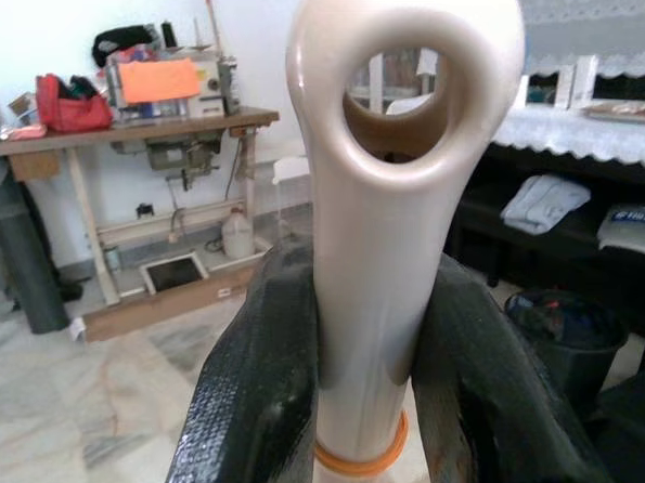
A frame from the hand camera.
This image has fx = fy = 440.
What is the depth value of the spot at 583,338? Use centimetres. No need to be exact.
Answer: 102
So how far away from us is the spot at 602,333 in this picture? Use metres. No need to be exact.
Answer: 1.05
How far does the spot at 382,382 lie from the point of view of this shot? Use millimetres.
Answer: 82
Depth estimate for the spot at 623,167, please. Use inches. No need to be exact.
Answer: 42
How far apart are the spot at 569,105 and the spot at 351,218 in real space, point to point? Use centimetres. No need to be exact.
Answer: 142
